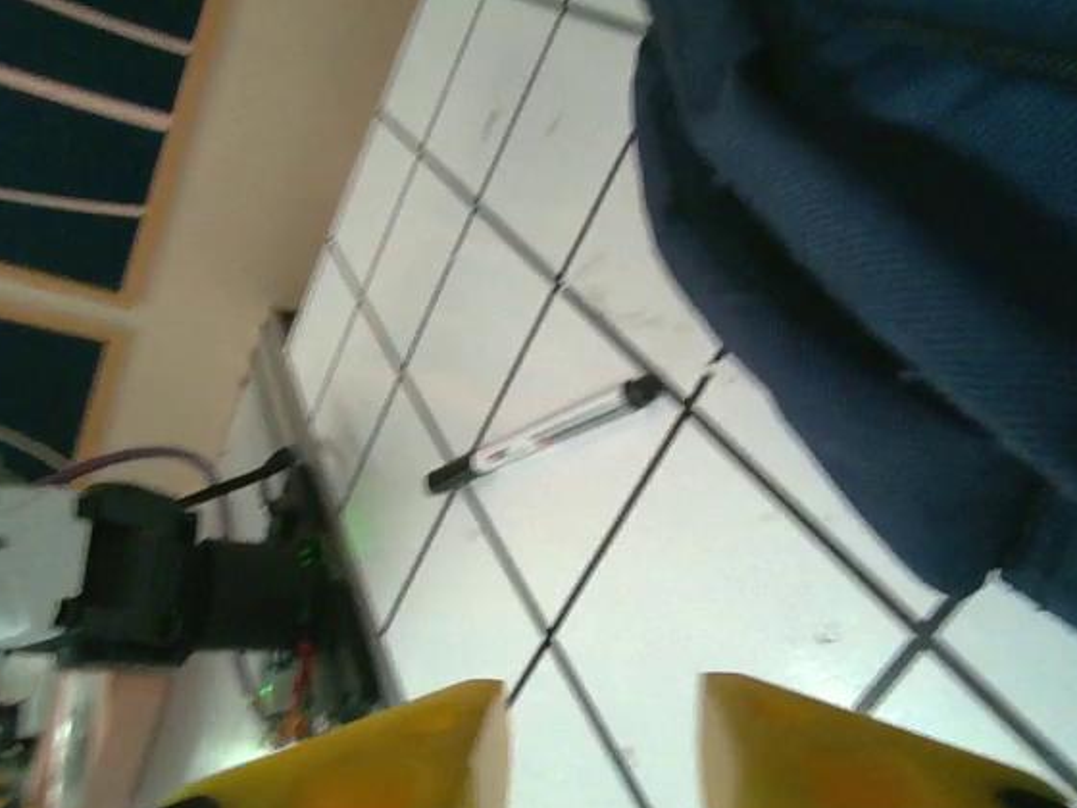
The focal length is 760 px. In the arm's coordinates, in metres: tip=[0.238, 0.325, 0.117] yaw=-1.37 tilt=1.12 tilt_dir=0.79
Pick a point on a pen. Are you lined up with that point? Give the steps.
Pen: pixel (543, 429)
Where the gripper would land if lowered vertically: (991, 718)
Gap right in the picture ~ -0.147 m
Gap up in the picture ~ 0.112 m
Picture right, in the arm's axes = (cos(yaw), sin(yaw)) = (cos(-1.37), sin(-1.37)) = (0.199, -0.980)
Picture up, in the arm's axes = (-sin(yaw), cos(yaw)) = (0.980, 0.199)
Move = gap right * picture right + gap up * picture up = -0.147 * (0.199, -0.980) + 0.112 * (0.980, 0.199) = (0.081, 0.166) m
New position = tip + move = (0.238, 0.325) + (0.081, 0.166) = (0.319, 0.491) m
Length of the move = sqrt(0.081**2 + 0.166**2) = 0.185 m
Lined up (within 0.02 m)? 0.185 >= 0.02, so no
